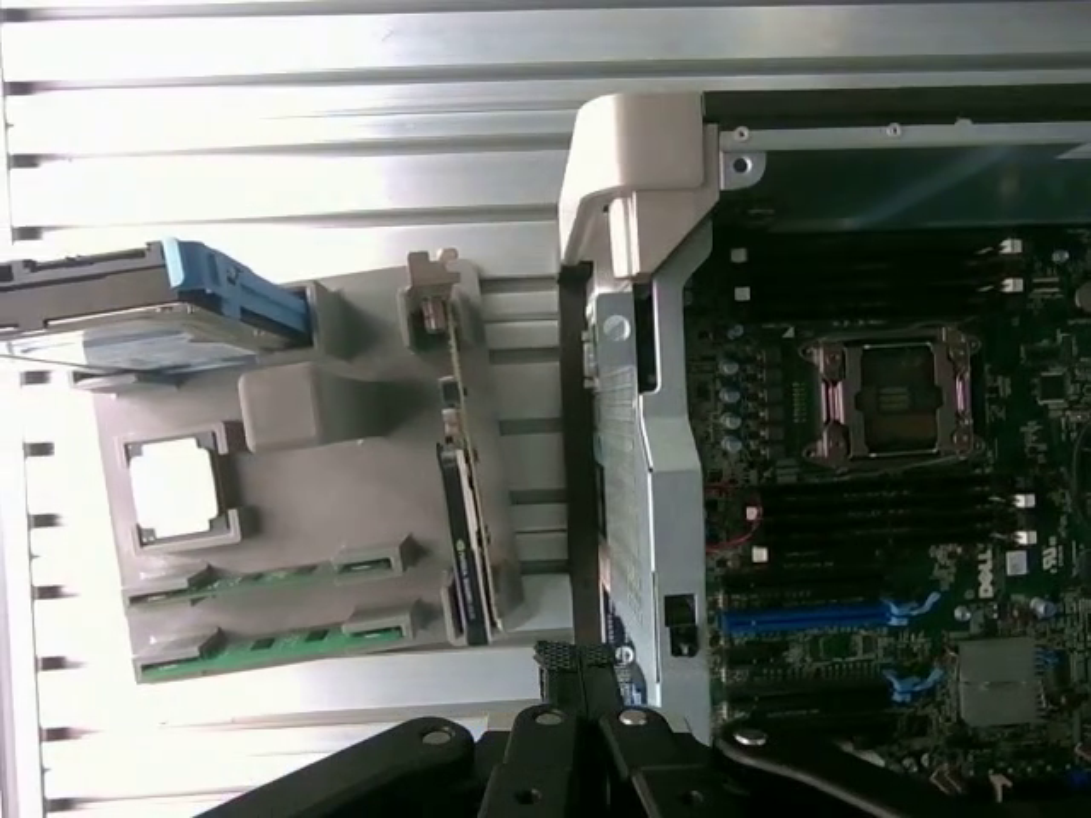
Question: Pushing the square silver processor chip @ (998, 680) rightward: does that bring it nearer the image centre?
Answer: No

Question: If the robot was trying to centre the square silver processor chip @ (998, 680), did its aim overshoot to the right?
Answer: No

